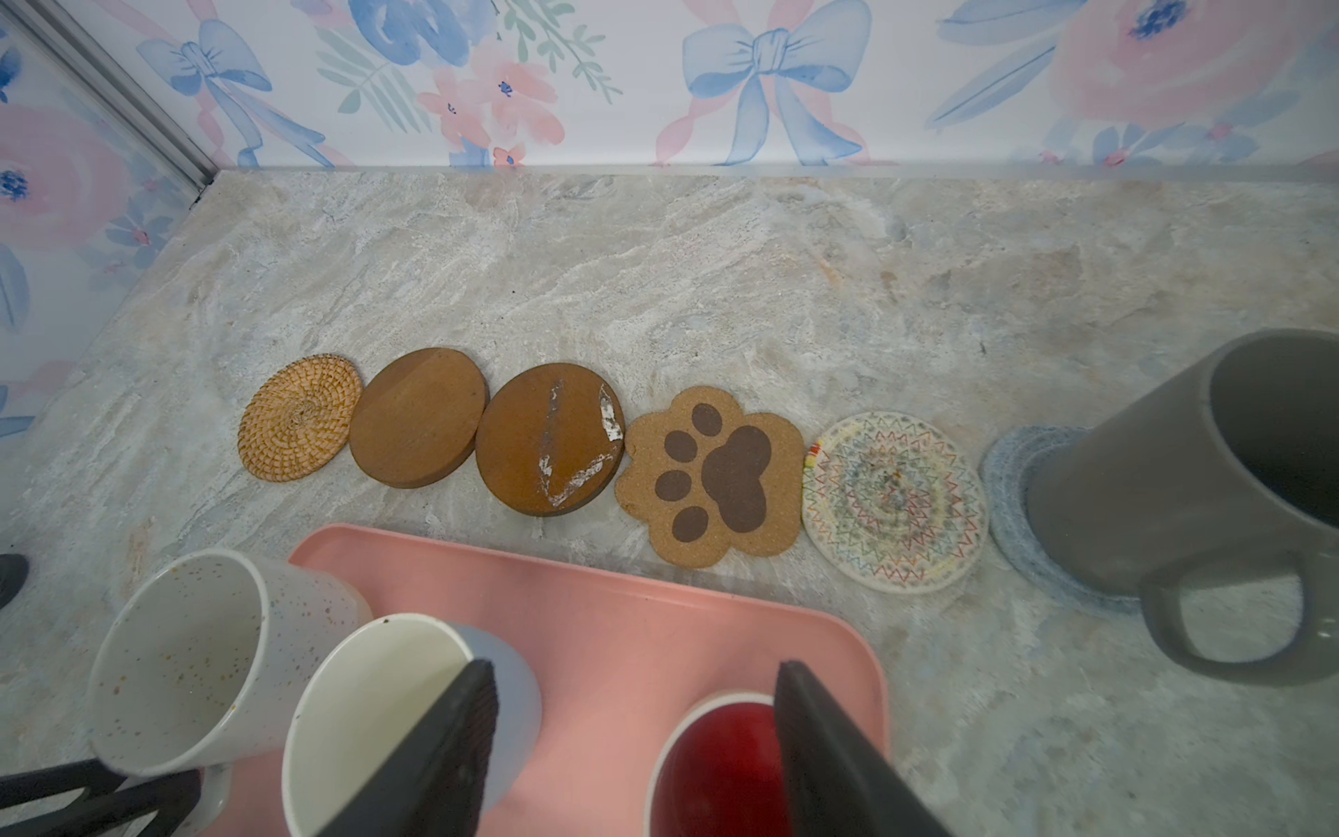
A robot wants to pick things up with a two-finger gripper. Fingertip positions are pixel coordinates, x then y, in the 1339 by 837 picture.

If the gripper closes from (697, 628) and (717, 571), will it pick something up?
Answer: Yes

